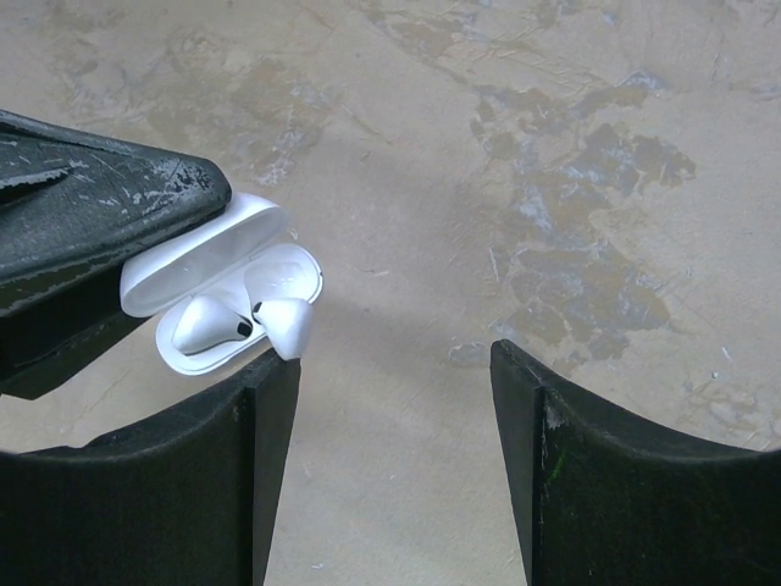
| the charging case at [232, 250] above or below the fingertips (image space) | above |
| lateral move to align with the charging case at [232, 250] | 4.2 cm to the left |
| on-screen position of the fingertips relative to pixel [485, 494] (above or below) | above |
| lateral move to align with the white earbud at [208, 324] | 4.8 cm to the left |
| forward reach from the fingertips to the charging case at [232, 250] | 0.6 cm |
